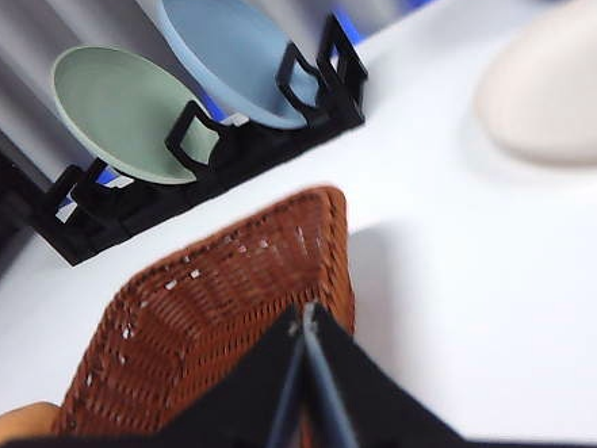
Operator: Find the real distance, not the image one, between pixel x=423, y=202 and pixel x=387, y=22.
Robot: They're about 39.9 cm apart.
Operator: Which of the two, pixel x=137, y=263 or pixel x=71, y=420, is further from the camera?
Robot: Pixel x=137, y=263, it's more distant.
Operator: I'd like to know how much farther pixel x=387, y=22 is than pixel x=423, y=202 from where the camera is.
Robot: The gap is 31.9 cm.
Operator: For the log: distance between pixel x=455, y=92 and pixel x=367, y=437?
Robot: That's roughly 49.8 cm.
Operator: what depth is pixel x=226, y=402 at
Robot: Somewhere near 8.8 cm.
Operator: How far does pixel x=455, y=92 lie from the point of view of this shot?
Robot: Approximately 53.7 cm.
